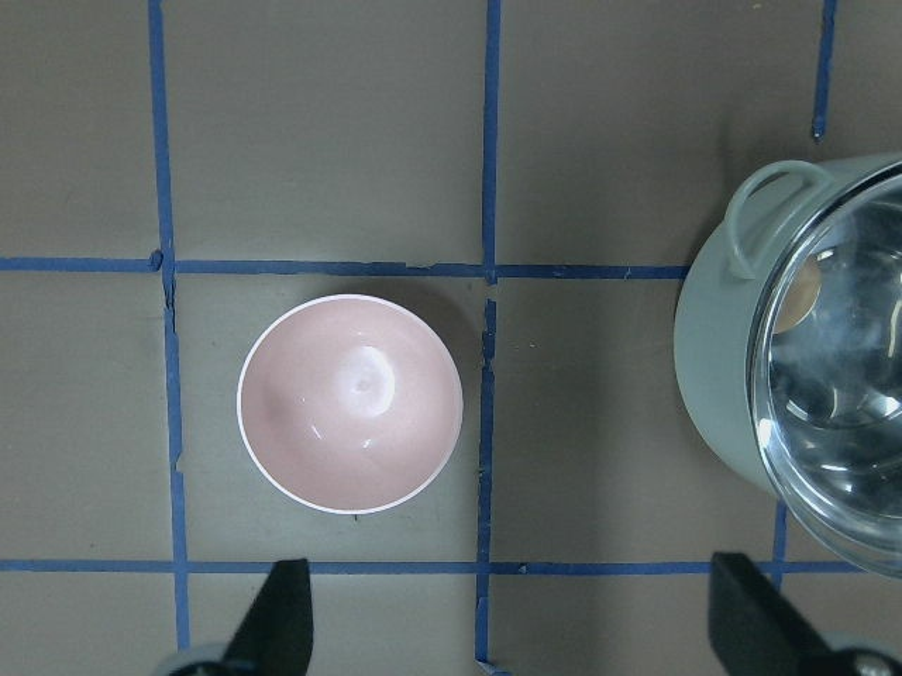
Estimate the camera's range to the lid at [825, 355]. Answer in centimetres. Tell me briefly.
The camera is separated from the lid at [825, 355] by 46.8 centimetres.
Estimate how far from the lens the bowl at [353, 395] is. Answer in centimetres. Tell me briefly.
Along the camera's viewing axis, the bowl at [353, 395] is 49.1 centimetres out.
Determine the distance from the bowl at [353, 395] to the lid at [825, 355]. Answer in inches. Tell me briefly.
The bowl at [353, 395] and the lid at [825, 355] are 13.6 inches apart.
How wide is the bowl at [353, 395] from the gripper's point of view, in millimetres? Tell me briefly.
Width-wise, the bowl at [353, 395] comes in at 150 millimetres.
